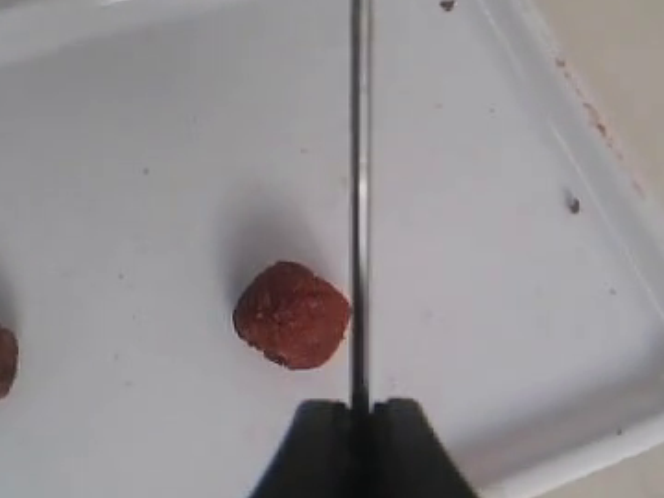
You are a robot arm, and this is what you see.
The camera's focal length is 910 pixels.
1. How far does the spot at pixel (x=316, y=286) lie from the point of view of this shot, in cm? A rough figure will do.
About 23 cm from the camera.
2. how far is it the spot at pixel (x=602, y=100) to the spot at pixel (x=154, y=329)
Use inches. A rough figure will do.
They're about 6 in apart.
